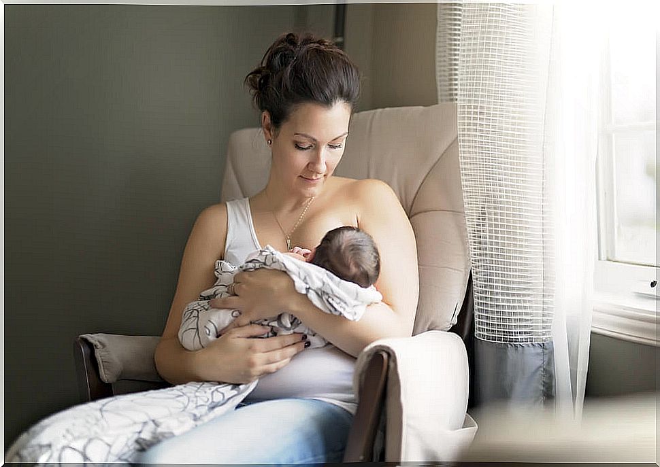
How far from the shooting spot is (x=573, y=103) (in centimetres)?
128

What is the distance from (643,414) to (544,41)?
721mm

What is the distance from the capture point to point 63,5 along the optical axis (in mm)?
1305

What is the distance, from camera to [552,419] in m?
1.28

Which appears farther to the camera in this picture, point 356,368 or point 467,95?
point 467,95

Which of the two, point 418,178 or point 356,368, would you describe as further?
point 418,178

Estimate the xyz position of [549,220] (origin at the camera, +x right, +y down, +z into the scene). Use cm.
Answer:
(42, -2, 130)

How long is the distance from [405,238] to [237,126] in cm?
40

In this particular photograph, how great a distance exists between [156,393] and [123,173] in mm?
437

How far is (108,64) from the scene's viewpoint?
131cm

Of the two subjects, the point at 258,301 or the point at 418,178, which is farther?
the point at 418,178

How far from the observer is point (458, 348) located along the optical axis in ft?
4.26

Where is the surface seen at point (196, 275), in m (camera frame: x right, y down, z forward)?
(-0.25, 0.08, 1.29)

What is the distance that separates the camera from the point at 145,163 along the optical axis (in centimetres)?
132

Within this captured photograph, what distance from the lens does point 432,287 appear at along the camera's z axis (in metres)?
1.34

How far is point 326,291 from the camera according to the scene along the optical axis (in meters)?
1.14

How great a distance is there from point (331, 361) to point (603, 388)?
526mm

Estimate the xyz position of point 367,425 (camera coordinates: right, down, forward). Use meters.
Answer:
(0.06, 0.31, 1.11)

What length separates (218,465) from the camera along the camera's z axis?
110cm

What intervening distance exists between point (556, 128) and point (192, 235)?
0.73 metres

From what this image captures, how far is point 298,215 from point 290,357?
0.26 m
